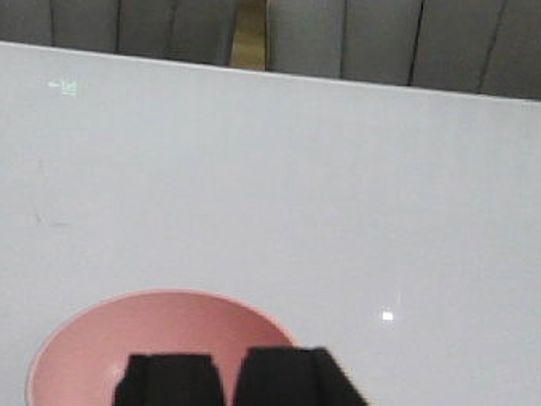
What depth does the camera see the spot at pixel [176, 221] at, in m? 0.612 meters
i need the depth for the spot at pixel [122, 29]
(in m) 1.381 meters
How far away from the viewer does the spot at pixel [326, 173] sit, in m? 0.700 meters
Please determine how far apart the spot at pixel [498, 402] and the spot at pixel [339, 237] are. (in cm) 18.5 centimeters
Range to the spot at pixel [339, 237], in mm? 608 millimeters
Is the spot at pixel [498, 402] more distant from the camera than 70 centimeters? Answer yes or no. No
